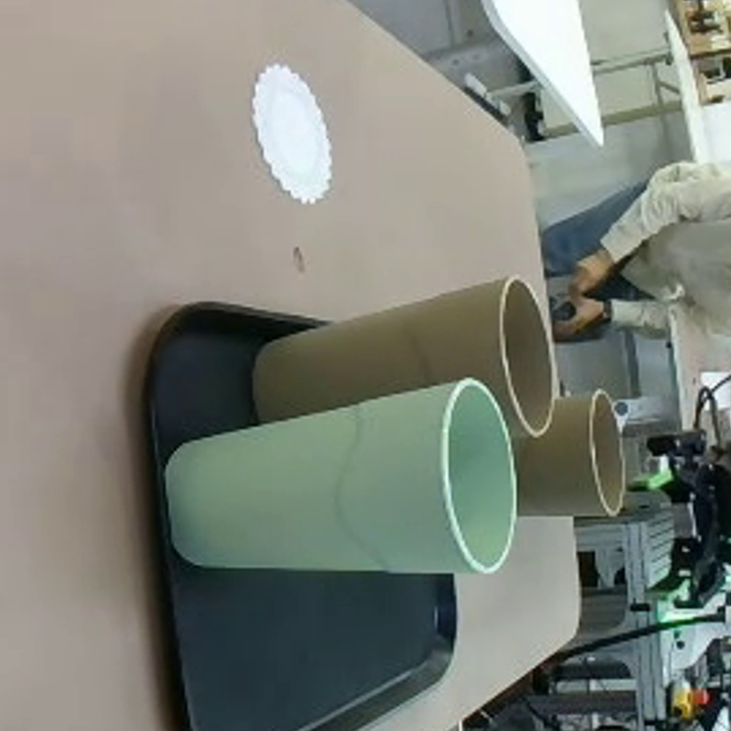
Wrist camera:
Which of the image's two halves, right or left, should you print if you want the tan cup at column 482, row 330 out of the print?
left
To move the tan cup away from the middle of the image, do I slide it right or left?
right
